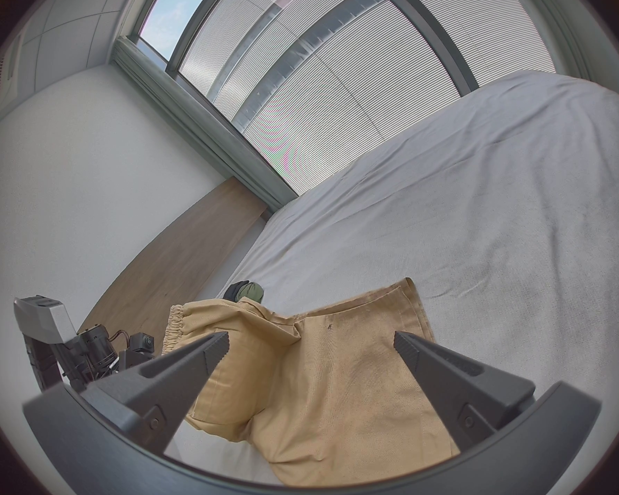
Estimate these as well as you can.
Operator: I'd like to know which is nearer the camera: the spot at pixel (384, 193) or the spot at pixel (211, 133).
Robot: the spot at pixel (384, 193)
Operator: Is the spot at pixel (227, 105) nearer to the point the photo was taken from than the spot at pixel (445, 282)? Reply YES or NO.
Robot: NO
Operator: distance camera the spot at pixel (183, 138)
Robot: Roughly 115.2cm.
Operator: which is nearer, the spot at pixel (257, 165) or the spot at pixel (168, 286)
Robot: The spot at pixel (168, 286) is the nearer one.
